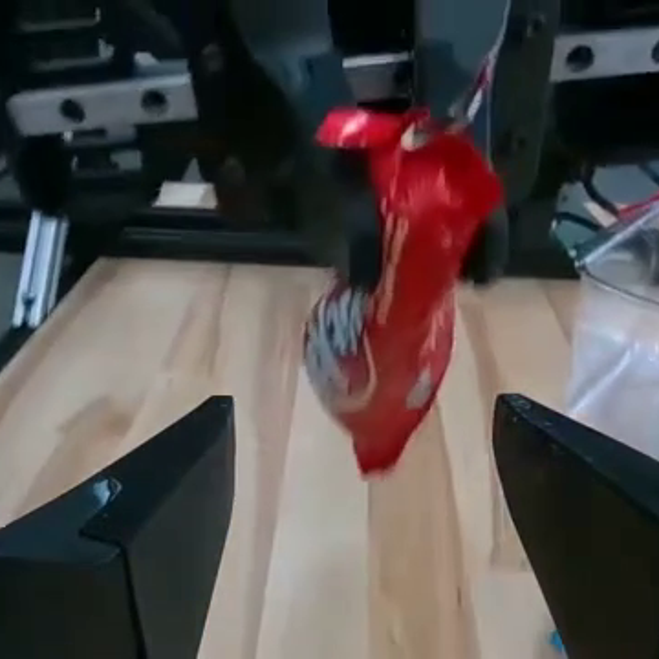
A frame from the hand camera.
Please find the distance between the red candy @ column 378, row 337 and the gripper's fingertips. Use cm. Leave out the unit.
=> 3
